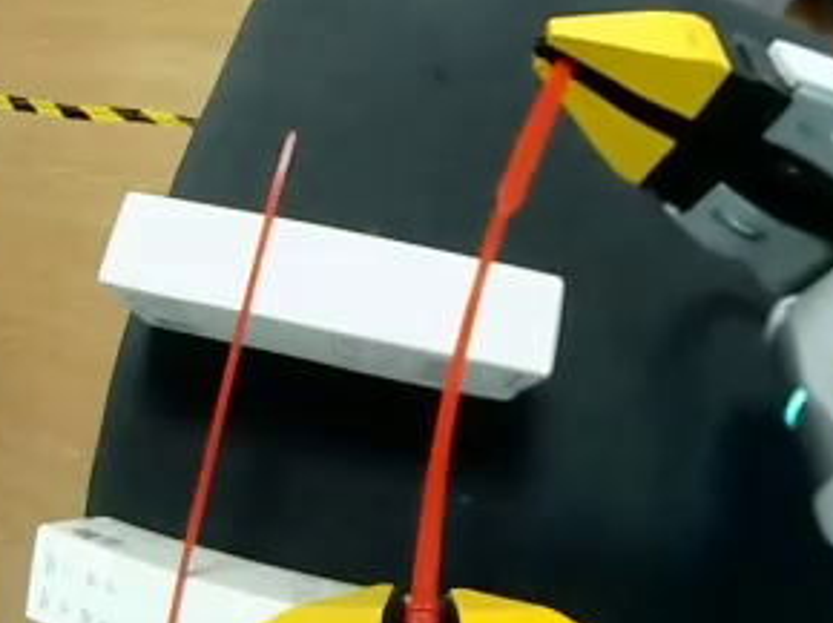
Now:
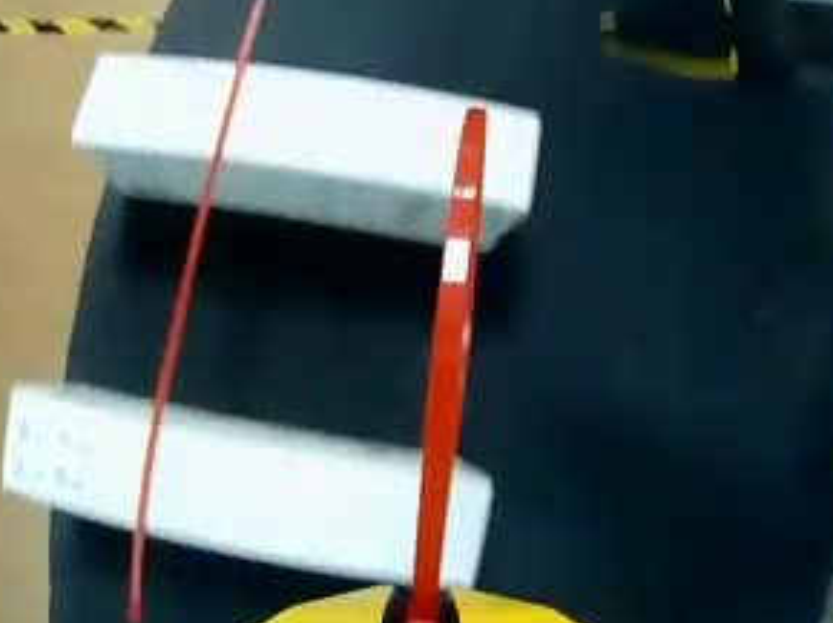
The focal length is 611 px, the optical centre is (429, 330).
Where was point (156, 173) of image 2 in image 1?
[181, 312]
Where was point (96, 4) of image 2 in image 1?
[123, 92]
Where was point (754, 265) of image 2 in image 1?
[772, 403]
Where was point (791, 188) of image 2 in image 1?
hidden
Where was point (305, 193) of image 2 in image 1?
[331, 346]
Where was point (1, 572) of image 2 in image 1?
out of view
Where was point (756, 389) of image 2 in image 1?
[772, 526]
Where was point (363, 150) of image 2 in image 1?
[391, 313]
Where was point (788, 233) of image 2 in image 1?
hidden
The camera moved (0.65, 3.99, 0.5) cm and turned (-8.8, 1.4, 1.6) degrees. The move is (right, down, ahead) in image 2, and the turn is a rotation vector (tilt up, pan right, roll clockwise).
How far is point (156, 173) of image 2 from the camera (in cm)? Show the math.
Same point in image 1: (181, 312)
Lens distortion: too large to triangulate
Depth ~ 36.0 cm
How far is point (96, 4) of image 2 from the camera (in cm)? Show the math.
Same point in image 1: (123, 92)
Lens distortion: too large to triangulate
Depth ~ 119.7 cm
